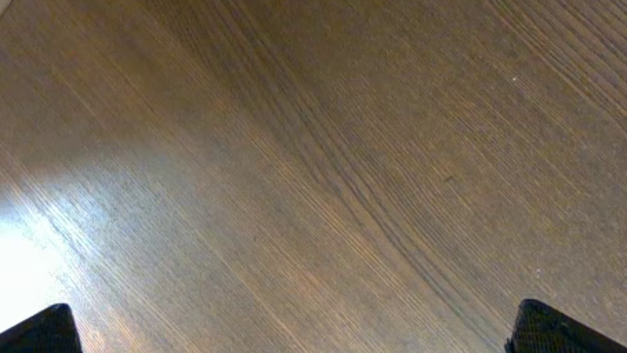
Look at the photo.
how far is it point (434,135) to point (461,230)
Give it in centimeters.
Close to 7.1cm.
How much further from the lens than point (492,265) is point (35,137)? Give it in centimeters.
6.3cm farther.
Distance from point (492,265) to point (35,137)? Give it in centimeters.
About 39.0cm.
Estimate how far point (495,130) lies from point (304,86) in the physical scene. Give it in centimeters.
My estimate is 13.9cm.
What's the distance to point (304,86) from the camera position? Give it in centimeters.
Estimated at 33.6cm.
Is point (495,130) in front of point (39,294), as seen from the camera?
yep
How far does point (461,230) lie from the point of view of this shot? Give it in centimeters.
Roughly 32.5cm from the viewpoint.
